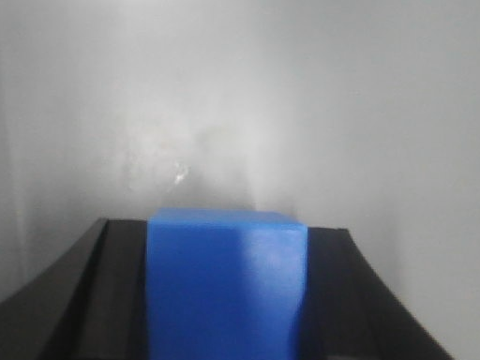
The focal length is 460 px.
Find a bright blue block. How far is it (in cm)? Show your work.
Location: (226, 270)
Opposite edges: (146, 297), (301, 298)
Size in the image = √((301 - 146)² + (298 - 297)²) = 155 px
Actual size ≈ 3.3 cm
Distance = focal length · actual size / size in the image = 460 · 3.3 / 155 = 9.8 cm
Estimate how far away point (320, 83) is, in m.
0.17
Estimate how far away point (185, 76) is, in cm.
16.5
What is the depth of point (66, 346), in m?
0.07
